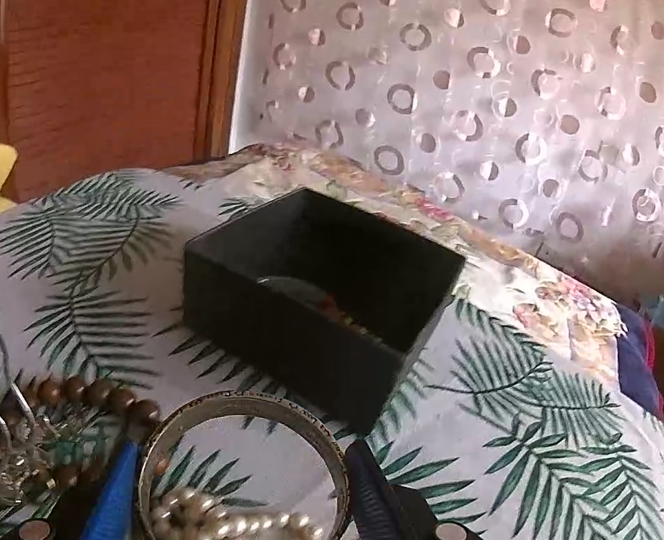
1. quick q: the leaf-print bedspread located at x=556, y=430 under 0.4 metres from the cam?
Yep.
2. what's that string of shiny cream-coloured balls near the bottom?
it's a string of pearl-like beads.
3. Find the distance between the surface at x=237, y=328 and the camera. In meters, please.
0.215 metres.
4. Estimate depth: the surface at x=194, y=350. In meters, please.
0.225 metres.
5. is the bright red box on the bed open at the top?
it's open, but it's black, not red
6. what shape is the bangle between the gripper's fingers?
a round ring
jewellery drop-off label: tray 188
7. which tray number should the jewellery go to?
tray 188
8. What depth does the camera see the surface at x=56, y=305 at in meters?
0.228 metres.
